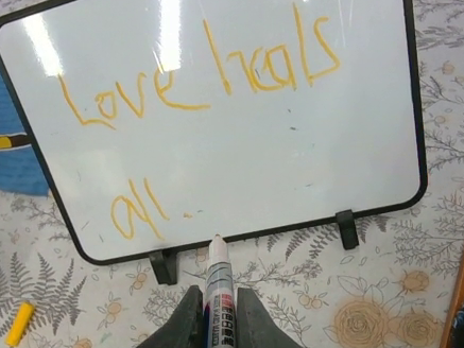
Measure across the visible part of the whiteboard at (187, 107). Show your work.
Actual size ≈ 29.5 cm
Edge pixels: (32, 136), (415, 65)
Apparent size = sqrt((415 - 32)^2 + (136 - 65)^2) = 390 px
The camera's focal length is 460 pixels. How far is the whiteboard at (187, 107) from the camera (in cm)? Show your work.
Depth = focal length * actual size / apparent size = 460 * 29.5 / 390 = 34.8 cm
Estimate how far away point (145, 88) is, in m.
0.34
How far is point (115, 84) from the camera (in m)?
0.34
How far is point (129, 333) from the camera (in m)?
0.40
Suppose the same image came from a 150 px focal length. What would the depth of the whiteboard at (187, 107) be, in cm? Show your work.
Depth = focal length * actual size / apparent size = 150 * 29.5 / 390 = 11.3 cm
